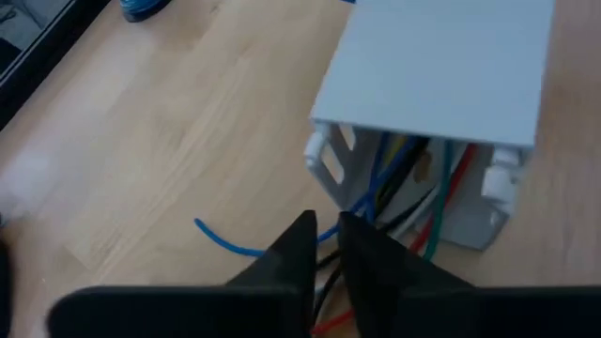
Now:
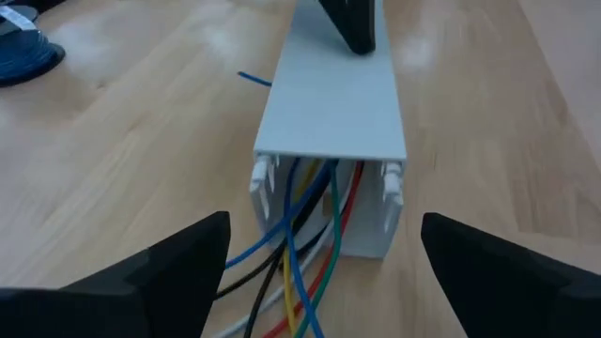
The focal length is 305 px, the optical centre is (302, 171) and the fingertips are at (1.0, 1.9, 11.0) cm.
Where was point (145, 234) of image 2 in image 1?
[253, 168]
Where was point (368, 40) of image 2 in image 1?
out of view
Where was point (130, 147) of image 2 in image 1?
[241, 75]
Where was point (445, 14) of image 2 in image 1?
out of view
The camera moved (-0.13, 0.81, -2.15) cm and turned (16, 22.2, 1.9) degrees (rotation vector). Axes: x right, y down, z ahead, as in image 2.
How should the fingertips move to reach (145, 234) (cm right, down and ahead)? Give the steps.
In image 1: (253, 168)
Lens distortion: small
With the camera's turn undone = (253, 168) rotated by (-16, -22.2, -1.9) degrees = (112, 267)
Shift in x = 112 - 145 = -33 px
Pixels from centre = 112 - 302 = -190 px
Depth = (focal length · move right - pixels from centre · move ahead) / shift = (305 · (-0.13) - (-190) · (-2.15)) / (-33) = (-39.65 - 408.5) / (-33) = -448.15 / (-33) = 13.6 cm
Right of the camera = (x - centre x) · depth / focal length = (145 - 302) · 13.6 / 305 = -7.0 cm
Down from the camera = (y - centre y) · depth / focal length = (234 - 171) · 13.6 / 305 = 2.8 cm
Offset = (right, down, depth) - fingertips = (-7.0, 2.8, 13.6) - (1.0, 1.9, 11.0) = (-8.0, 0.9, 2.6) cm
Between the fingers? no
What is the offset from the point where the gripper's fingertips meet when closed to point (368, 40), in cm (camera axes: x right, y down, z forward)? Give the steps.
In image 1: out of view, so can't triangulate
Estimated depth ≈ 13.3 cm
Right of the camera = (x - centre x) · depth / focal length = (368 - 302) · 13.3 / 305 = 2.9 cm
Down from the camera = (y - centre y) · depth / focal length = (40 - 171) · 13.3 / 305 = -5.7 cm
Offset = (right, down, depth) - fingertips = (2.9, -5.7, 13.3) - (1.0, 1.9, 11.0) = (1.9, -7.6, 2.3) cm
Between the fingers? no
